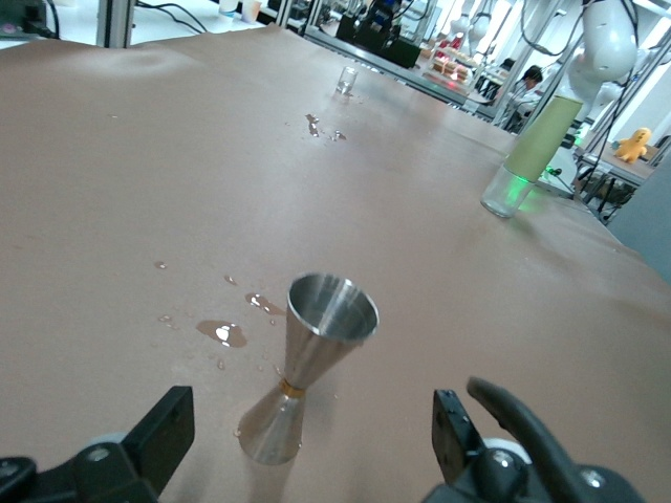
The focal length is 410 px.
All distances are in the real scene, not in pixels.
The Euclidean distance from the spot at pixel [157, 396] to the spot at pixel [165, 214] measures 20.8 cm.
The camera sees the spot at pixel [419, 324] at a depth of 41.9 cm.
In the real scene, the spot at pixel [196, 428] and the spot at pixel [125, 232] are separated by 20.0 cm, point to point.
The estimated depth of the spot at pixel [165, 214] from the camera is 40.5 cm.
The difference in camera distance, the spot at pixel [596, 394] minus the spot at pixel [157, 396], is 18.3 cm.
